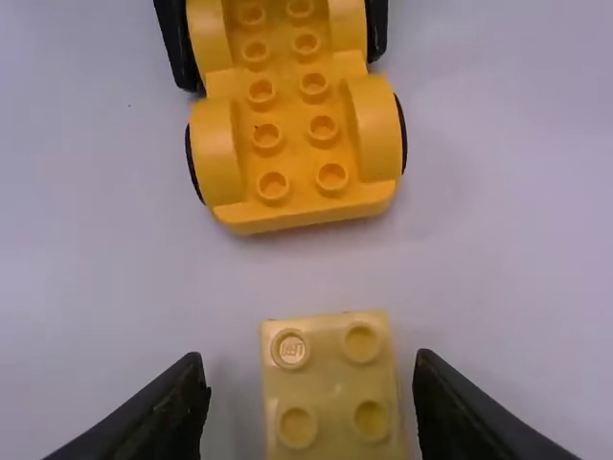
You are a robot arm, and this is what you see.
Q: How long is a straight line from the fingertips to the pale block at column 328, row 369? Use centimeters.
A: 0.7
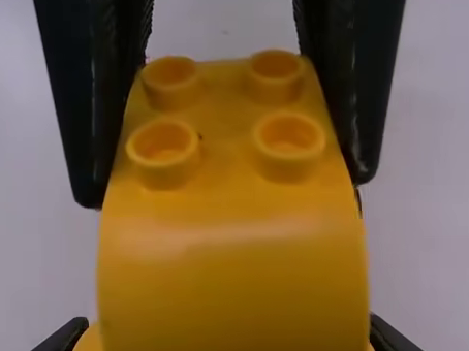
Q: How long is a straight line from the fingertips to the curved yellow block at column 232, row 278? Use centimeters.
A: 4.9
